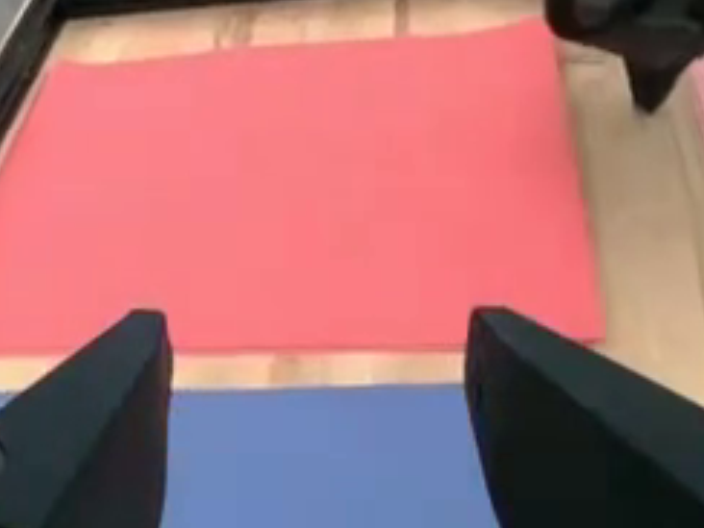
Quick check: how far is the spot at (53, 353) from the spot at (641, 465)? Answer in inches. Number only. 15.0
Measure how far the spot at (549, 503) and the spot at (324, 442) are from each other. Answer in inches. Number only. 11.4
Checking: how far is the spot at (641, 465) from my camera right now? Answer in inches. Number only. 2.9
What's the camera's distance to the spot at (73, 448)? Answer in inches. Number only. 2.7
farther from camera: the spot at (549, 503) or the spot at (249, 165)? spot at (249, 165)
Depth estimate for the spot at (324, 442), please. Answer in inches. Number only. 14.7
